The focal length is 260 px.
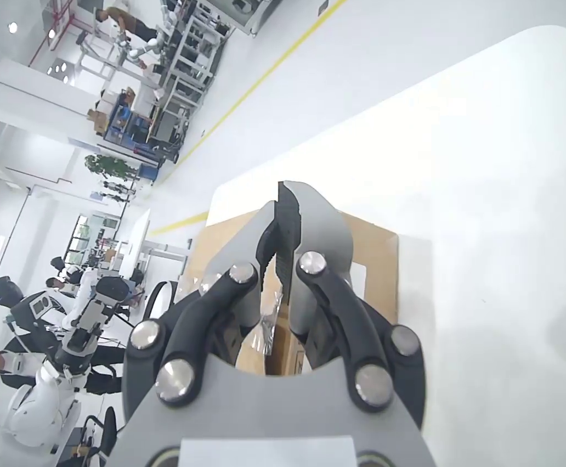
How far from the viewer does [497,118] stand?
0.26 m

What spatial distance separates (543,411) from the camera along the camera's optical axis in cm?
20.1

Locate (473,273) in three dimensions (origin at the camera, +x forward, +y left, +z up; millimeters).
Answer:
(265, -193, -41)

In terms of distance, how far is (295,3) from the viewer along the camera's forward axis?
2442mm

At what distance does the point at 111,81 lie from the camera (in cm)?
480.7

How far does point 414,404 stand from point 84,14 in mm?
8013

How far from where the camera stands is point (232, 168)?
2.60 m

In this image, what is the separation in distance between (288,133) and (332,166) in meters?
1.56

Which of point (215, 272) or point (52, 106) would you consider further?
point (52, 106)

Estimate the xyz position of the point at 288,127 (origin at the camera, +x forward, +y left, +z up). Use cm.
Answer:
(192.6, -3.4, 81.5)

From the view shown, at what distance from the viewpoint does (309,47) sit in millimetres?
1971

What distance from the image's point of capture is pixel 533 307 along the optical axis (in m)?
0.22

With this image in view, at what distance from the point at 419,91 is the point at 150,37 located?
559.1cm

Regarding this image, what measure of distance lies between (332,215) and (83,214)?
794.5 centimetres

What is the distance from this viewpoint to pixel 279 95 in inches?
86.43

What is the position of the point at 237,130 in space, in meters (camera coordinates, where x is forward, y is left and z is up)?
(2.770, 0.512, 1.128)

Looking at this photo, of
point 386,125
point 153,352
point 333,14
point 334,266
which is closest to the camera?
point 153,352

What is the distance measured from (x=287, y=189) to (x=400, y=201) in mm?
284

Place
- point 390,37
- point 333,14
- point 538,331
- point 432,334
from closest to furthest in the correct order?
point 538,331 → point 432,334 → point 390,37 → point 333,14

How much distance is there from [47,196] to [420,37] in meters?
7.93

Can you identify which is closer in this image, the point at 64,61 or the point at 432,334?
the point at 432,334

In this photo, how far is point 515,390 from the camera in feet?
0.72

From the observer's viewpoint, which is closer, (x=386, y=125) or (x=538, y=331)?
(x=538, y=331)
